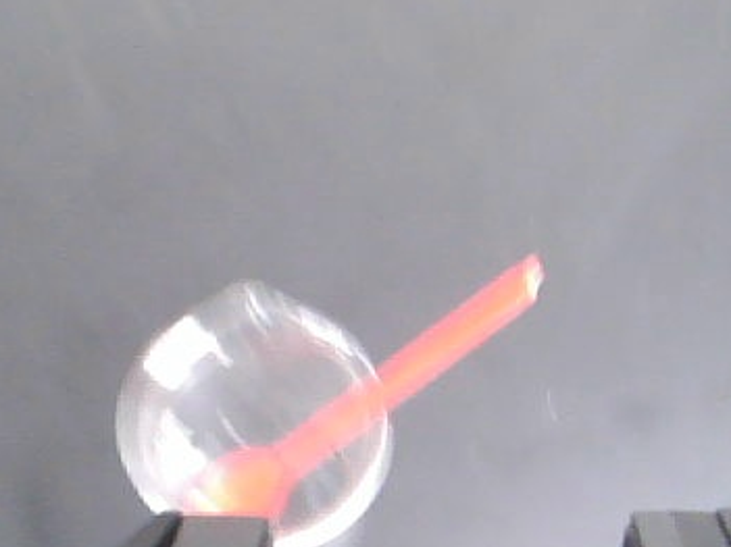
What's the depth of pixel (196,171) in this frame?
13 inches
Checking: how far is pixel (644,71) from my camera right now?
15 inches
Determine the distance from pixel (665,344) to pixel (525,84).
4 inches
